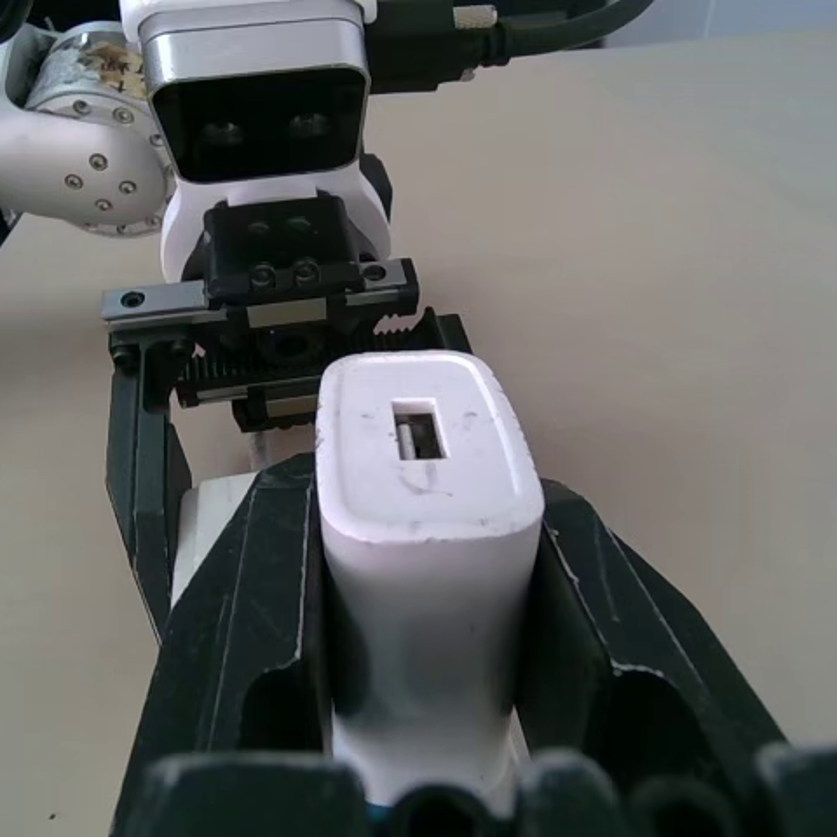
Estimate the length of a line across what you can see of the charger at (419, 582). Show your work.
True span ≈ 2.0 cm
Edge pixels: (332, 582), (529, 582)
Span in the image = 529 − 332 = 197 px
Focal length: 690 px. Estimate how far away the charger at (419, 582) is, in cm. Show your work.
Distance from the camera = focal length × true span / span in the image = 690 × 2.0 / 197 = 7.0 cm
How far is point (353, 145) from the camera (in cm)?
15.3
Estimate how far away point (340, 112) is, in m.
0.14
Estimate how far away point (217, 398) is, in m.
0.17
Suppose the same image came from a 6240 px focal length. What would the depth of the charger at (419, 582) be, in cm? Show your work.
Distance from the camera = focal length × true span / span in the image = 6240 × 2.0 / 197 = 63.4 cm
